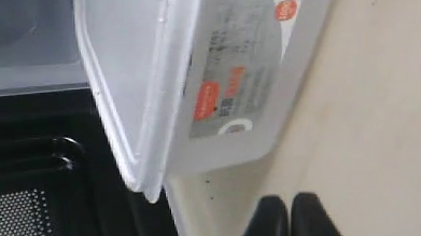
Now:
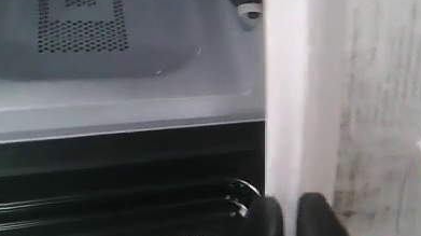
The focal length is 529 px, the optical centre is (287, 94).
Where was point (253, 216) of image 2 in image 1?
on the gripper
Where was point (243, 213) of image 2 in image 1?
[70, 166]
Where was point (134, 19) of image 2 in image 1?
out of view
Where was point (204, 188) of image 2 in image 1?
[31, 146]
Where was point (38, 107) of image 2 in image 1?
out of view
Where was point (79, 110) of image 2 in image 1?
out of view
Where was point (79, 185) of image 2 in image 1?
out of view
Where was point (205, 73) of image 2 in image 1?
[36, 47]
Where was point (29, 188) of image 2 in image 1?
out of view
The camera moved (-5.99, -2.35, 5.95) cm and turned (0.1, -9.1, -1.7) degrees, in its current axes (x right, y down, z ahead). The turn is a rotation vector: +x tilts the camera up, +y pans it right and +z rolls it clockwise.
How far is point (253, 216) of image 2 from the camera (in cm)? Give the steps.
Same point in image 1: it moves with the camera, so can't triangulate
Depth ≈ 10.7 cm
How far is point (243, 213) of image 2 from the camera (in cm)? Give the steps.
Same point in image 1: (70, 166)
Lens distortion: small
Without the rotation = (70, 166) rotated by (-0.1, 9.1, 1.7) degrees = (161, 158)
Disparity in x = 161 - 243 = -82 px
Pixels from centre = 161 - 287 = -126 px
Depth = (focal length * move right - pixels from centre * move ahead) / disparity = (529 * (-5.99) - (-126) * 5.95) / (-82) = (-3168.71 - (-749.7)) / (-82) = -2419.01 / (-82) = 29.5 cm
